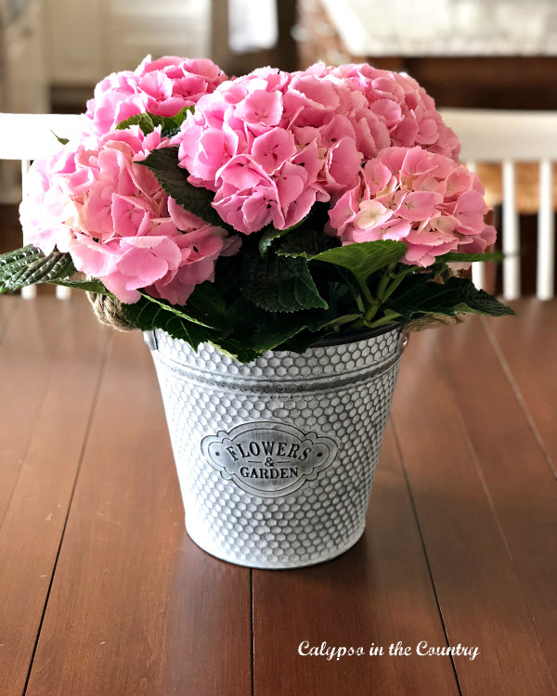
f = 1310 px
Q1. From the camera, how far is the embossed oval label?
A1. around 102.3 centimetres

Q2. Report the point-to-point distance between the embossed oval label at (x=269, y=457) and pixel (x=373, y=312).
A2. around 14.5 centimetres

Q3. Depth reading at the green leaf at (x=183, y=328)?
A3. around 94.3 centimetres

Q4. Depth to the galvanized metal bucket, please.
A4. around 101.8 centimetres

